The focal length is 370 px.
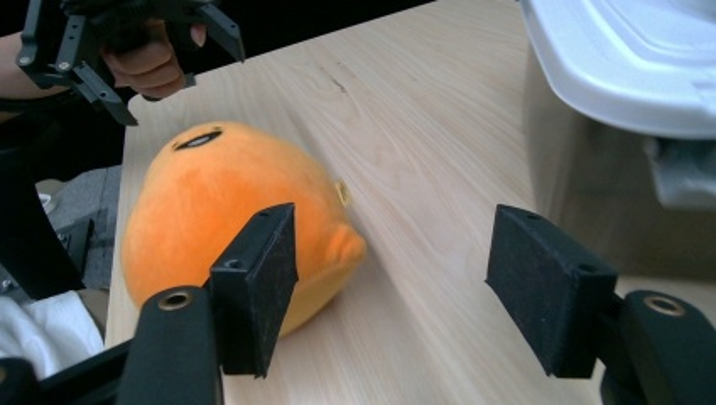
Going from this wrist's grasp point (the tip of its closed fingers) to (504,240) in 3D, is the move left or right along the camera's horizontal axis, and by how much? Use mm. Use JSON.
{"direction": "right", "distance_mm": 29}

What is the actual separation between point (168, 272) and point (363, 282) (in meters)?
0.12

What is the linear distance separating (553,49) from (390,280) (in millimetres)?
161

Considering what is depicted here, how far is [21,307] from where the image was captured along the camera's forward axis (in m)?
0.35

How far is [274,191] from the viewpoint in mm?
190

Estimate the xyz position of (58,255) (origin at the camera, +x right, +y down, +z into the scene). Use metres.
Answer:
(-0.390, 0.069, 0.474)

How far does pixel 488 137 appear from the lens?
34.1 centimetres

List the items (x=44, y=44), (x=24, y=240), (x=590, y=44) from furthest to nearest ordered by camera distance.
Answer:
(x=24, y=240)
(x=44, y=44)
(x=590, y=44)

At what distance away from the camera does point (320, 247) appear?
7.36 inches

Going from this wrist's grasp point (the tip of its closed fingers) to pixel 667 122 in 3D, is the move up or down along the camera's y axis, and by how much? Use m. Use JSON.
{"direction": "up", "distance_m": 0.035}

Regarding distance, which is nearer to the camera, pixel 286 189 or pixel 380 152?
pixel 286 189

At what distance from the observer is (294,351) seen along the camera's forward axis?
0.726 ft

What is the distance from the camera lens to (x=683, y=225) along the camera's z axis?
186mm

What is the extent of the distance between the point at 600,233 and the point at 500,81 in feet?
0.84

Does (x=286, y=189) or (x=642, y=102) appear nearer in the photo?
(x=642, y=102)

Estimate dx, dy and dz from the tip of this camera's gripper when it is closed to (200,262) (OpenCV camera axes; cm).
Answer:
(-8.2, 2.1, 5.6)

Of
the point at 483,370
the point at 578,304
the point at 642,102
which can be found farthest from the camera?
the point at 483,370

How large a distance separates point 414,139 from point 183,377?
0.33 m

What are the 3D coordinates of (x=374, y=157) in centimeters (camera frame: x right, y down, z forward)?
(1.5, -4.2, 34.4)

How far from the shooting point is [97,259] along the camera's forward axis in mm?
1246

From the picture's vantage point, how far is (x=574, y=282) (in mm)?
68

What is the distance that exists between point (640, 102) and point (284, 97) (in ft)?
1.29

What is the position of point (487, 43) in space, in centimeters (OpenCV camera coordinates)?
(17.1, -21.2, 48.4)

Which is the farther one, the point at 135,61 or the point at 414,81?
the point at 414,81

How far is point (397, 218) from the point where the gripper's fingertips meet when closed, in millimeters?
175

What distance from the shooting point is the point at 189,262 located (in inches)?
6.65
